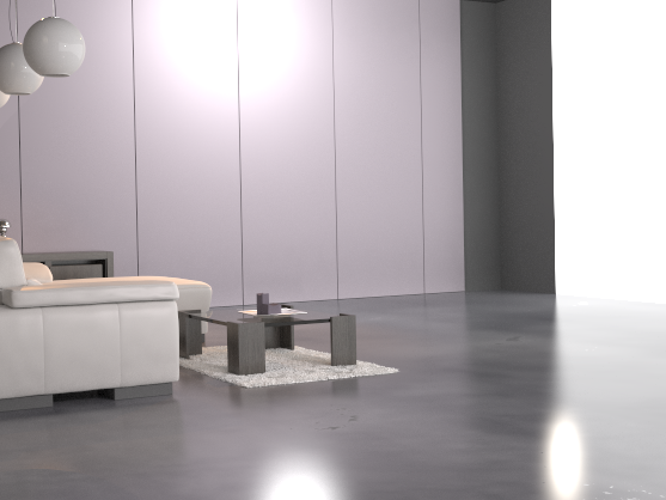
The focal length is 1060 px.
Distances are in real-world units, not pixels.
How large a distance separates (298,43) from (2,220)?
3268 mm

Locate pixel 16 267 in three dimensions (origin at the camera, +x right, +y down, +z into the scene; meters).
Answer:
(-1.46, 0.08, 4.86)

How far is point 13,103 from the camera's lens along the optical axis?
871 cm

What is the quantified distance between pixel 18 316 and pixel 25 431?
2.04 ft

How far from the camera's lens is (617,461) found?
11.7 ft

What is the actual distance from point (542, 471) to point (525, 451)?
289 millimetres

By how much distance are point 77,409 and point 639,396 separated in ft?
8.16

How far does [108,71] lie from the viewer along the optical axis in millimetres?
9089

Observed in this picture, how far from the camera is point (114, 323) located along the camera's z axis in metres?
4.82

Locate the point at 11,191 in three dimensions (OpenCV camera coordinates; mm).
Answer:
(-2667, -481, 8713)

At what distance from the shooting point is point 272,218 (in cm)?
988

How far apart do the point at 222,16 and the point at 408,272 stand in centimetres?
311

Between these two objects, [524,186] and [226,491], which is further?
[524,186]

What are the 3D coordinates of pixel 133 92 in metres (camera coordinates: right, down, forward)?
(-1.75, -1.38, 9.20)

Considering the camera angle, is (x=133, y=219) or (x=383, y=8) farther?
(x=383, y=8)

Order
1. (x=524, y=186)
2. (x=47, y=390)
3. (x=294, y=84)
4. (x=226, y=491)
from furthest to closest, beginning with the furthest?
(x=524, y=186) → (x=294, y=84) → (x=47, y=390) → (x=226, y=491)

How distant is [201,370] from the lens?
5682 millimetres

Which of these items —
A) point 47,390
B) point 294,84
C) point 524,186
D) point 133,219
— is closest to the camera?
point 47,390

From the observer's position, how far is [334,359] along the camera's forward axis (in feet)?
18.8

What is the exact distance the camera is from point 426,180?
35.1ft

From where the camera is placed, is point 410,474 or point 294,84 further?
point 294,84

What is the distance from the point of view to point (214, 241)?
378 inches

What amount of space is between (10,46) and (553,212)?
607 cm
